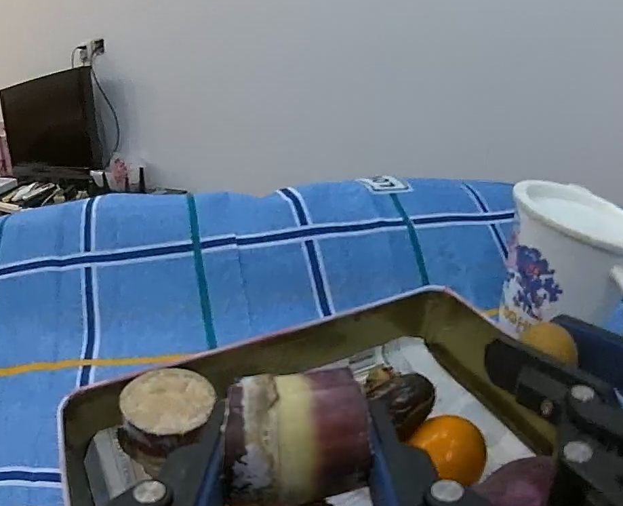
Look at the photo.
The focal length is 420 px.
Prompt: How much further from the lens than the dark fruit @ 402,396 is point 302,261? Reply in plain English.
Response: Point 302,261 is 12 centimeters farther back.

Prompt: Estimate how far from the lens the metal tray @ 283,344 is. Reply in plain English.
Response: It's 19 centimeters away.

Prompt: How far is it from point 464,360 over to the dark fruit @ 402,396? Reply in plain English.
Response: It's about 8 centimeters.

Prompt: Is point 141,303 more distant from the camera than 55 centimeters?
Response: nope

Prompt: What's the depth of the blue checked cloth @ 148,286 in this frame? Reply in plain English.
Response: 26 centimeters or so.

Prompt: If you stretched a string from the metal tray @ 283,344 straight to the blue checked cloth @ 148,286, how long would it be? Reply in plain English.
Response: About 12 centimeters.

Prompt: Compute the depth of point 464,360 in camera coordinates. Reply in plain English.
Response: Somewhere near 22 centimeters.

